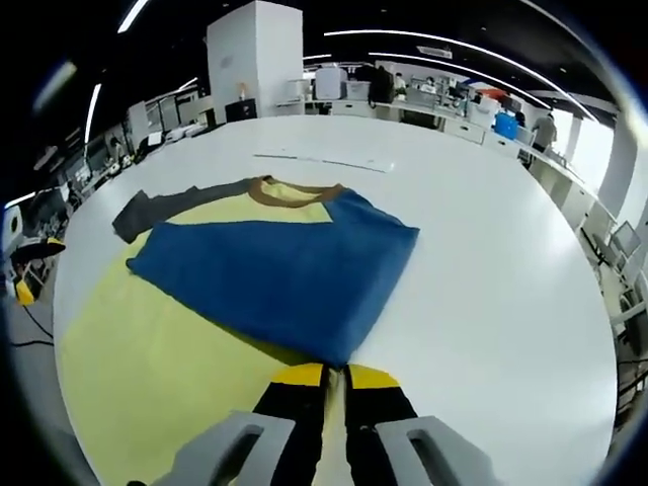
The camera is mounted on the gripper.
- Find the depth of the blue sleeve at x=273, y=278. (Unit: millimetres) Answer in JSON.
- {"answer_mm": 166}
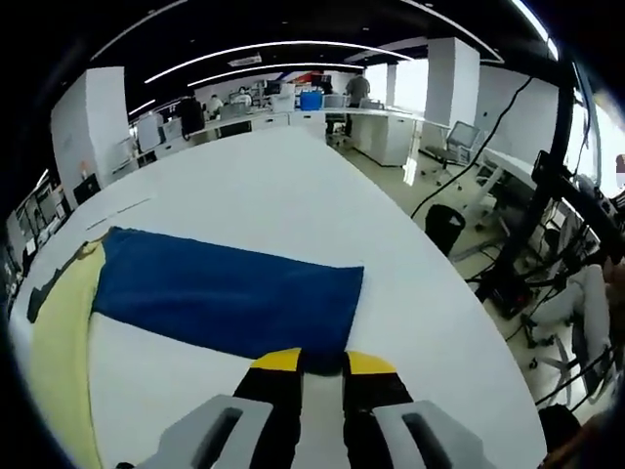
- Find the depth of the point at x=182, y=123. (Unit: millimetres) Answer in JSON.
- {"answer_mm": 1555}
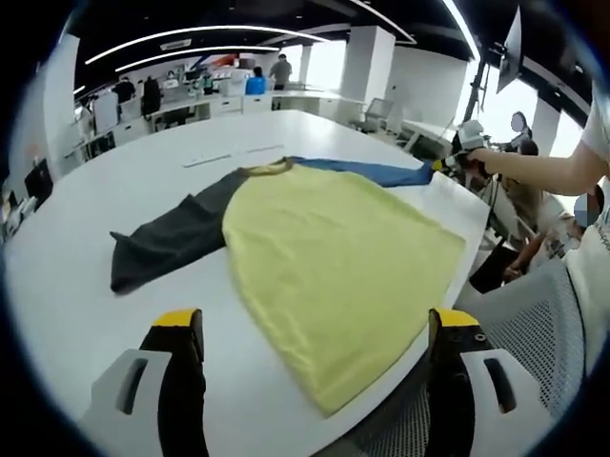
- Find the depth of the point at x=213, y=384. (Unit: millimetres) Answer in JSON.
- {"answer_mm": 128}
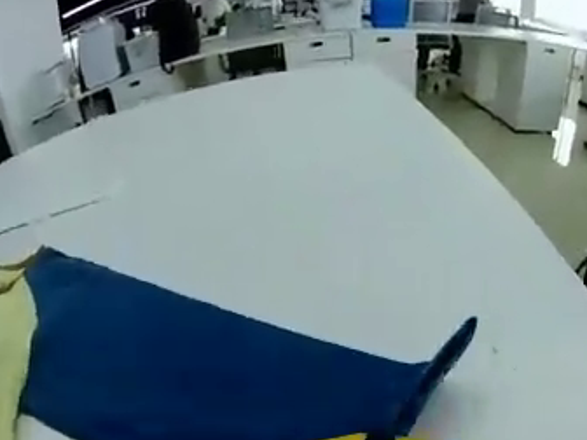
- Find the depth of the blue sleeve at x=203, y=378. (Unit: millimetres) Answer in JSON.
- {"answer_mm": 190}
